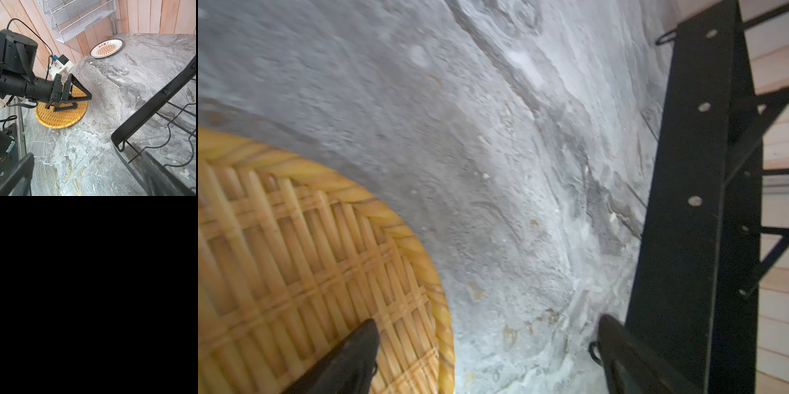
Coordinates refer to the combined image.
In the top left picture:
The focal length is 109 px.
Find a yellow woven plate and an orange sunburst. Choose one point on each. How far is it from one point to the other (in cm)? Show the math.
Yellow woven plate: pixel (60, 117), depth ≈ 35.7 cm
Orange sunburst: pixel (106, 48), depth ≈ 59.8 cm
Gap in the image plane ≈ 36.6 cm
Depth gap = 59.8 - 35.7 = 24.1 cm
Total distance = √(gap in the image plane² + depth gap²) = √(36.6² + 24.1²) = 43.8 cm
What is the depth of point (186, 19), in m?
0.43
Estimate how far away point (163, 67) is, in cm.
35.7
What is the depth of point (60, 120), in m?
0.35
